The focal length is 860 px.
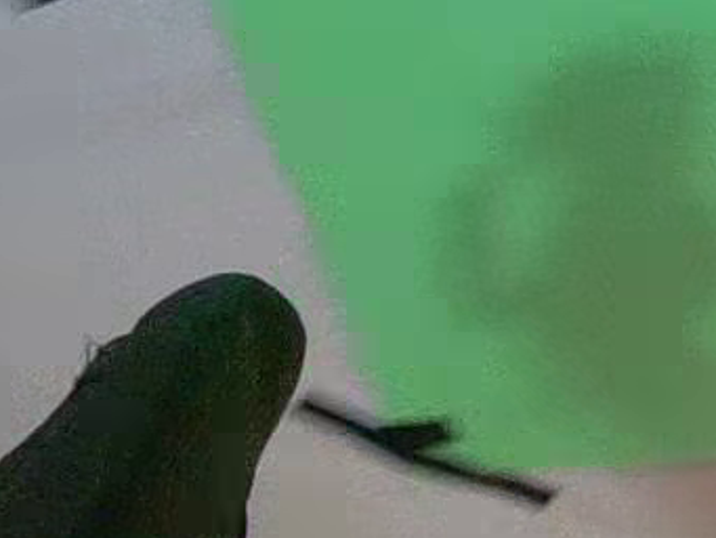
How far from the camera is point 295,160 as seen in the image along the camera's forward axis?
302 millimetres

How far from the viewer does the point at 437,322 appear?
0.33 metres

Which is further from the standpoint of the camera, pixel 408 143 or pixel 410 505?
pixel 410 505

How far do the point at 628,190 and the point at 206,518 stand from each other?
222mm

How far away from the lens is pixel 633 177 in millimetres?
267

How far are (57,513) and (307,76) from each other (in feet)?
0.76

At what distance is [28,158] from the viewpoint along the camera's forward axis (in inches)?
13.20

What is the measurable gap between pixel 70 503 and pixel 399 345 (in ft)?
0.91

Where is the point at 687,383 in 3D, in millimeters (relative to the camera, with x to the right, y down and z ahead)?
(124, 44, 311)

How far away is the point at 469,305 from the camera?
318 millimetres

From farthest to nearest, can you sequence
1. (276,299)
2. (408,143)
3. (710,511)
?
(710,511)
(408,143)
(276,299)

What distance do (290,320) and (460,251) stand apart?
0.21m

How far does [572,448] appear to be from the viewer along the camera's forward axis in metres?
0.35

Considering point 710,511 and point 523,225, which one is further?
point 710,511

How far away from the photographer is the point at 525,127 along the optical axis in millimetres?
269

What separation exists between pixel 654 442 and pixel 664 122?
14.3 centimetres

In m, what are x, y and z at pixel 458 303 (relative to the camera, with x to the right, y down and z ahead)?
(0.038, 0.013, 0.319)

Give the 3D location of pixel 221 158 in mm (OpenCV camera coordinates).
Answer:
(-47, -39, 310)

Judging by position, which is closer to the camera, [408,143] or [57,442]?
[57,442]

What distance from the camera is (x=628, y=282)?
0.29 metres

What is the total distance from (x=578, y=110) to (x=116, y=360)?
0.678ft

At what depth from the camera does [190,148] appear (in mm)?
312

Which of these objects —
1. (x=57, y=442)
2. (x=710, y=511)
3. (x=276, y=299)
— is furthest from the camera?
(x=710, y=511)
